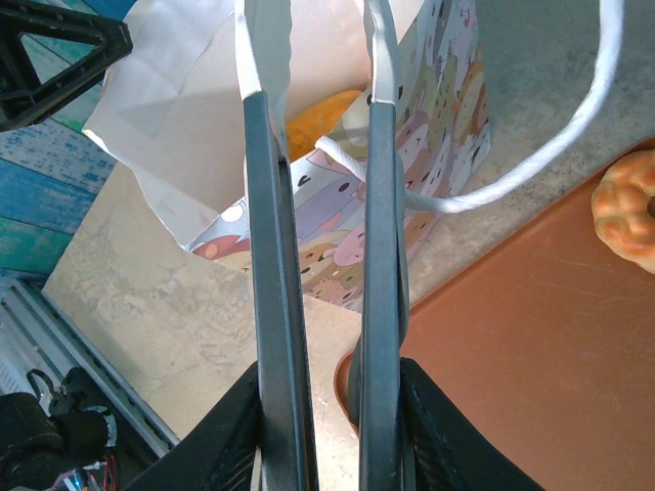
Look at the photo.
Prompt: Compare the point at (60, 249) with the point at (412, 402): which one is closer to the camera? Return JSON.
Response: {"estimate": "point at (412, 402)"}

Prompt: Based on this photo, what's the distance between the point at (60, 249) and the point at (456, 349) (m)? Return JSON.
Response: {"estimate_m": 0.662}

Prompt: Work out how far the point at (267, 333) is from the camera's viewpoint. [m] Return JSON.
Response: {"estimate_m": 0.080}

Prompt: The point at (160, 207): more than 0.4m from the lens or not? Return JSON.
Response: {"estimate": false}

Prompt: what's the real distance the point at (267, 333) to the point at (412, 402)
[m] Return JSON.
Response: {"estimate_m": 0.031}

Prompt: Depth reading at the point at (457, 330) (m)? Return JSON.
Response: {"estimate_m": 0.364}

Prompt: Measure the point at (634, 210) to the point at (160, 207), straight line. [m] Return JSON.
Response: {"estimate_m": 0.345}

